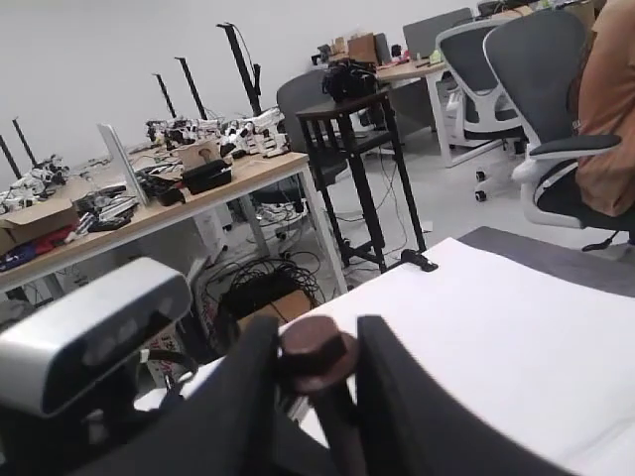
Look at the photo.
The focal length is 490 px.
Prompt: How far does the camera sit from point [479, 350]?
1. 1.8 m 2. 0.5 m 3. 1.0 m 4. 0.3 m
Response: 2

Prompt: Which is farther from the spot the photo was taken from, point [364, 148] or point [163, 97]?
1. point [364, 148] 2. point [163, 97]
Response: 2

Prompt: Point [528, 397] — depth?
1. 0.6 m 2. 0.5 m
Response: 2

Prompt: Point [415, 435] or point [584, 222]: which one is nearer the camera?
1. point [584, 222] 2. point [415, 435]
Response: 2

